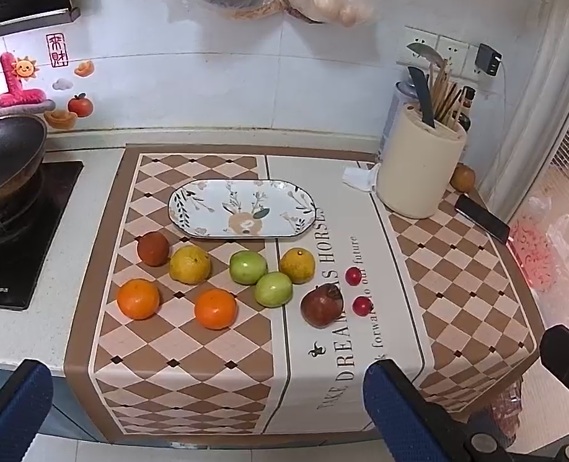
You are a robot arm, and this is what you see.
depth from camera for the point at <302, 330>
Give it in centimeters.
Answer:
57.8
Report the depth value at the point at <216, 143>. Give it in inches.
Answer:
34.7
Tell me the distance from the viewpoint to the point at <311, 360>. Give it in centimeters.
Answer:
54.4
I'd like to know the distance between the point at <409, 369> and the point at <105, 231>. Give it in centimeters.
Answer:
59.0
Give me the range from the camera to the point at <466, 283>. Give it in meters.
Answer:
0.699
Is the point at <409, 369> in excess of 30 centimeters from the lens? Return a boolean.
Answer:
true
